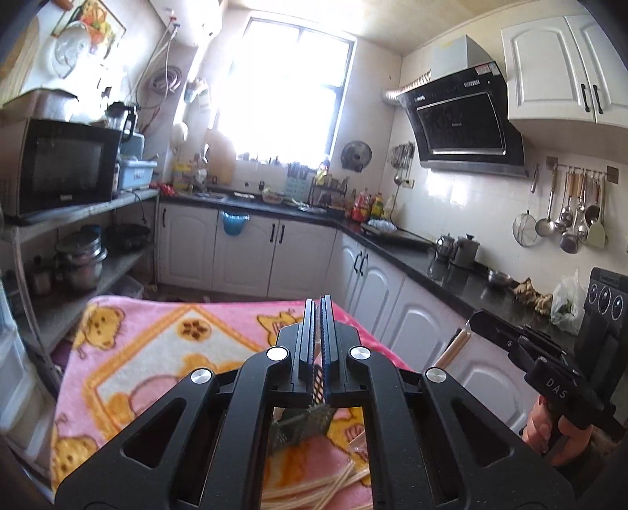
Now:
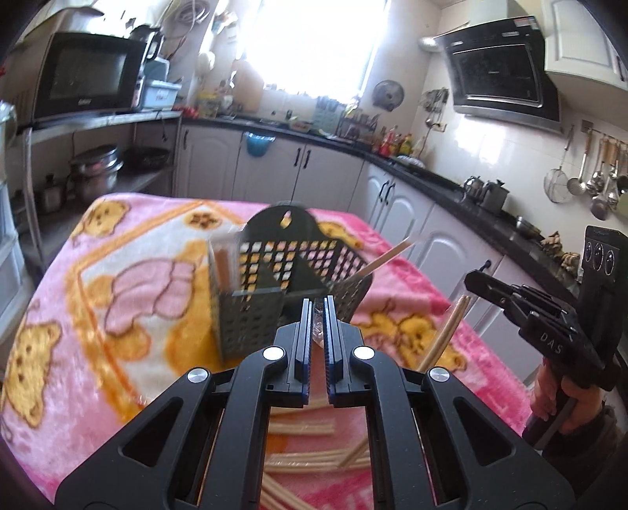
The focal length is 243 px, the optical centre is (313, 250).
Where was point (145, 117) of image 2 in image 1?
[125, 202]
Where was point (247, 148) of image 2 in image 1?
[223, 227]
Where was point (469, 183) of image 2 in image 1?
[440, 242]
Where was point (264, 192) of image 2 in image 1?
[243, 271]
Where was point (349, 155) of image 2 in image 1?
[321, 226]
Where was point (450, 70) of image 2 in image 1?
[415, 127]
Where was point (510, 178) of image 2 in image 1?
[480, 229]
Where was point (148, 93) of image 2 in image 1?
[126, 173]
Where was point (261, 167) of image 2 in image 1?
[238, 245]
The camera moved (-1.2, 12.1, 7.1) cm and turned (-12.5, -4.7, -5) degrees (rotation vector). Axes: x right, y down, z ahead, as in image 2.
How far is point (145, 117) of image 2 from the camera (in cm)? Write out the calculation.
Same point in image 1: (125, 202)
Lens distortion: too large to triangulate
Estimated depth ≈ 78.4 cm
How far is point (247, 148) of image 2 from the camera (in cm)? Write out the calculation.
Same point in image 1: (223, 227)
Lens distortion: too large to triangulate
Estimated depth ≈ 137.6 cm
